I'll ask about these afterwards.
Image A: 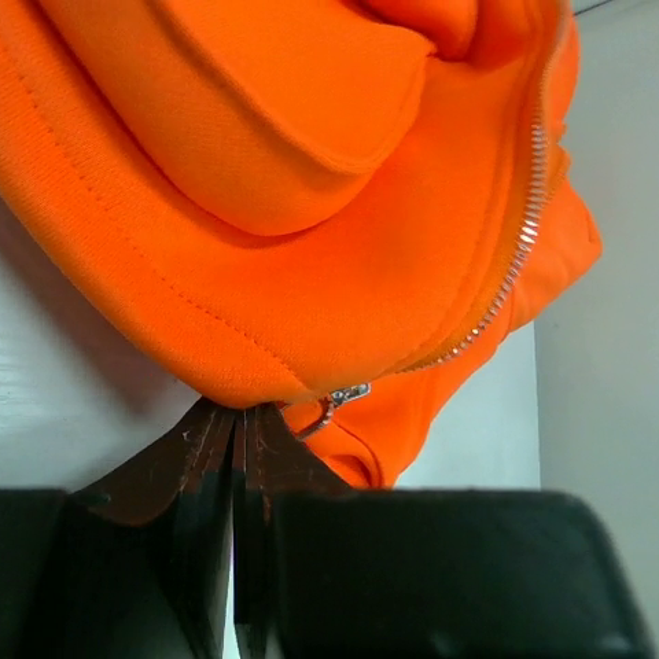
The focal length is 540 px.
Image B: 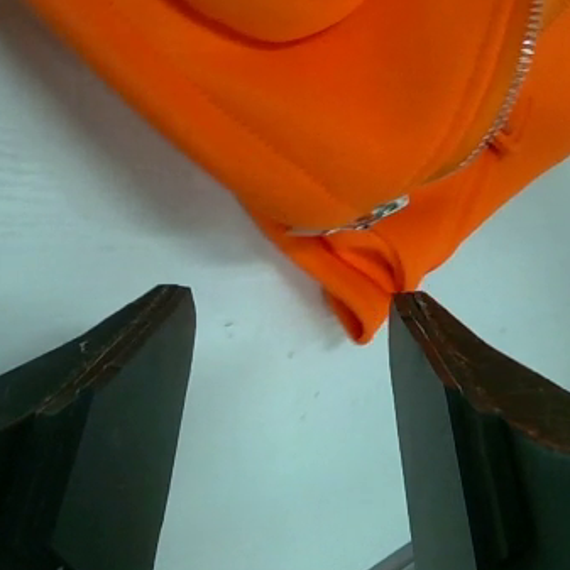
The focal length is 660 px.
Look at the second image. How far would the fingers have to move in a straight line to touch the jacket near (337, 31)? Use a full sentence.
The jacket near (337, 31) is located 8.6 centimeters from the end effector's fingertips.

